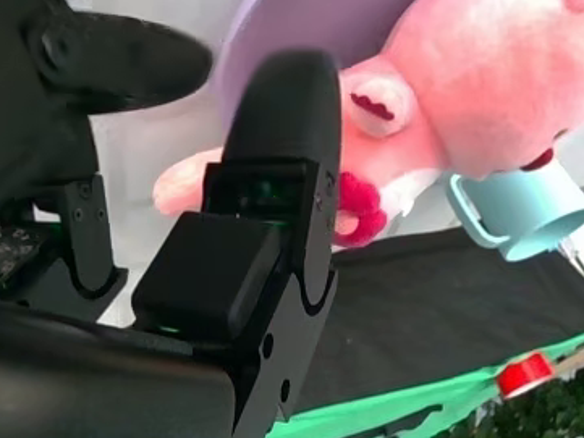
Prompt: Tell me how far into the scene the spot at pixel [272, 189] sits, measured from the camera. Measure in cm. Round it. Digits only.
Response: 13

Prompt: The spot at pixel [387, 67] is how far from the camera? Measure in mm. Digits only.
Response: 315

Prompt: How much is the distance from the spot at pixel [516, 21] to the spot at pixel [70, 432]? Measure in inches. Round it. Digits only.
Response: 11

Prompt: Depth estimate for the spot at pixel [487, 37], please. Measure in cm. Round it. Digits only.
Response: 29

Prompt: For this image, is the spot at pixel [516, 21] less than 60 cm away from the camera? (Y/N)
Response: Y

